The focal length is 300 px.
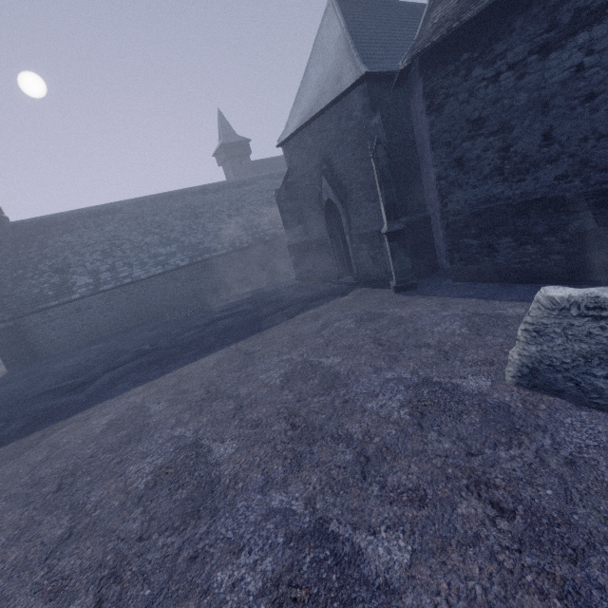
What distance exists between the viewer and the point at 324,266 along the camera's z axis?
54.3 feet

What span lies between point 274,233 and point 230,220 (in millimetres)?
3851

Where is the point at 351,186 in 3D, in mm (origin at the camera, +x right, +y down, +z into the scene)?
(2007, -5008, 12977)

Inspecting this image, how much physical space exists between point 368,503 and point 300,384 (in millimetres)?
3443

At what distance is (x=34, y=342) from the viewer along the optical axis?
722 inches

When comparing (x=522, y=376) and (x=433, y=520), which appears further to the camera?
(x=522, y=376)

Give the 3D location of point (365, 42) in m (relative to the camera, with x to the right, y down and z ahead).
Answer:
(2.39, -10.19, 11.84)

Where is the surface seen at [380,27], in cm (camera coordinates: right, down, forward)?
(326, -1181, 1297)

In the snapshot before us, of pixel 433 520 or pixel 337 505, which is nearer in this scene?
pixel 433 520

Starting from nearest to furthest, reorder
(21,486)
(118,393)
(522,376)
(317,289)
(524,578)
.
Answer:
1. (524,578)
2. (522,376)
3. (21,486)
4. (118,393)
5. (317,289)

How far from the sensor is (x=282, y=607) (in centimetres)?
303

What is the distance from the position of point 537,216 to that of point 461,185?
7.69 feet

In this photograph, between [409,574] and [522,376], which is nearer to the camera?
[409,574]

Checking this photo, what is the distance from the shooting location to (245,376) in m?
8.30

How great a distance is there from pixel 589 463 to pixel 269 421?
477cm

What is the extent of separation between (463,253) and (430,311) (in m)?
2.80

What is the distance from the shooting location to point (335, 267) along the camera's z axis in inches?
617

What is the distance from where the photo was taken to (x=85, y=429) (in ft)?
26.0

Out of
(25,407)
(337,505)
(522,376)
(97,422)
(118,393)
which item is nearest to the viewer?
(337,505)

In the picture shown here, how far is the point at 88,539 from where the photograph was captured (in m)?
4.51

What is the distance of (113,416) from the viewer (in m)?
8.21

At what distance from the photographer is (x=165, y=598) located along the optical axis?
3.41m

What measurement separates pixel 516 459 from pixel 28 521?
775cm
